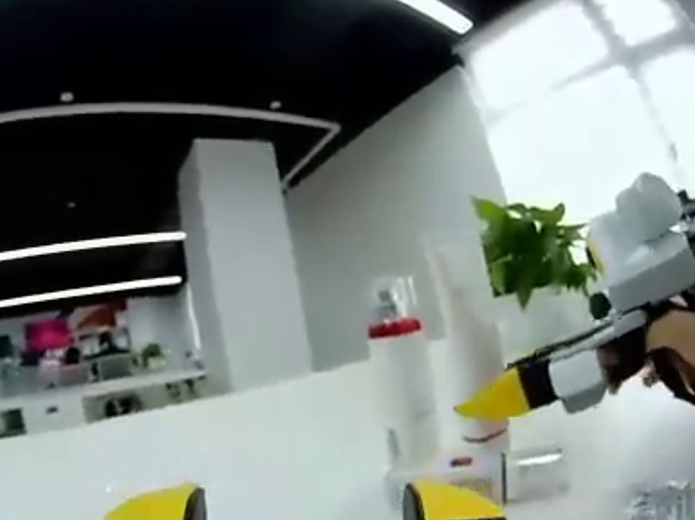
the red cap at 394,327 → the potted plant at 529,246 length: 654 mm
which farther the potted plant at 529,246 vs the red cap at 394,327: the potted plant
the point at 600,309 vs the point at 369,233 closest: the point at 600,309
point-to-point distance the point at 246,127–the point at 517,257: 2760 mm
